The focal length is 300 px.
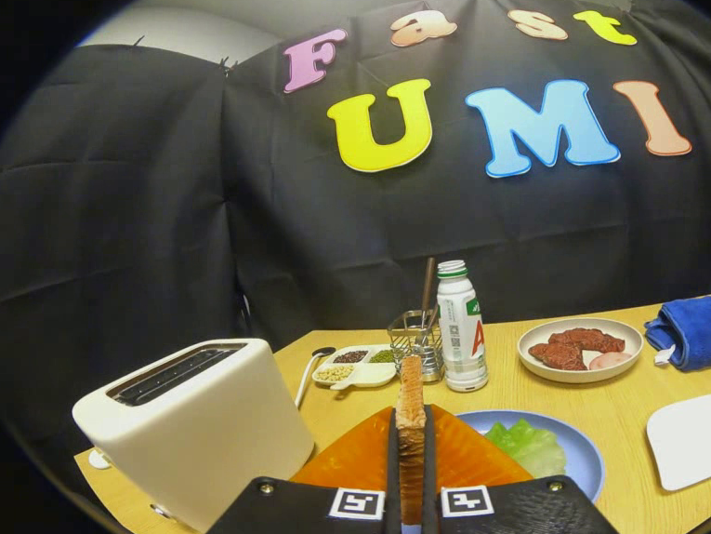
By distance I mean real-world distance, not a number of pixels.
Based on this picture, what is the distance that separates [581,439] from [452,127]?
81.6 centimetres

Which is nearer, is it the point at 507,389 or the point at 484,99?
the point at 507,389

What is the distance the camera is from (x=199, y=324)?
2.929ft

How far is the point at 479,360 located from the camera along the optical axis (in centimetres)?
37.7

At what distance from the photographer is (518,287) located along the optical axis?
2.187ft

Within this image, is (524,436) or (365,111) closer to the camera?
(524,436)

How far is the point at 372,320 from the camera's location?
0.850 metres

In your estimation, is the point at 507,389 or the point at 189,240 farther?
the point at 189,240

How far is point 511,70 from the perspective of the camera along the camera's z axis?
23.45 inches

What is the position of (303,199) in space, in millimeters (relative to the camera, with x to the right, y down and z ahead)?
(-162, -233, 897)

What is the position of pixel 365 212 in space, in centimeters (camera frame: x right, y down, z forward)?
(2.5, -17.3, 83.3)

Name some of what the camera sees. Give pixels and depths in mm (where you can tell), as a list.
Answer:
- blue plate [582,461]: 151 mm
- bottle [460,327]: 373 mm
- white toaster [201,425]: 172 mm
- wire holder [420,340]
- divided dish [356,366]: 515 mm
- wooden table [624,425]: 181 mm

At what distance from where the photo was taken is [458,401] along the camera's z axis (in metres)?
0.359

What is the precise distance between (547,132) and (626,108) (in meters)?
0.291

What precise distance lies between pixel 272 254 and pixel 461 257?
0.584 meters

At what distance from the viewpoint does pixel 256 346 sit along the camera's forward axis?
0.270 m

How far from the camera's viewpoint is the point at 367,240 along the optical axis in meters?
0.836

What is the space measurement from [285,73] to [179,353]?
1153mm
